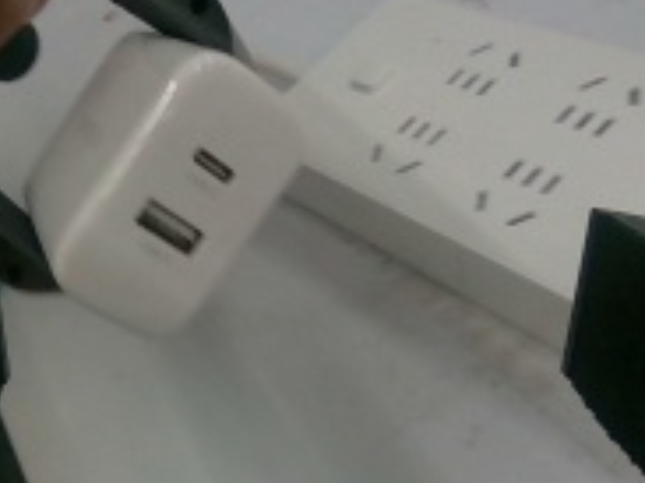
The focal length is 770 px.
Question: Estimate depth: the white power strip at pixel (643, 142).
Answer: Approximately 9.1 inches

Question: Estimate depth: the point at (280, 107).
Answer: Approximately 5.1 inches

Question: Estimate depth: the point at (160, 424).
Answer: Approximately 9.8 inches

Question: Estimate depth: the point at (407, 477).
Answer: Approximately 8.5 inches

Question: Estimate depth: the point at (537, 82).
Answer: Approximately 10.1 inches

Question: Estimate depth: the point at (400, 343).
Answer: Approximately 9.6 inches

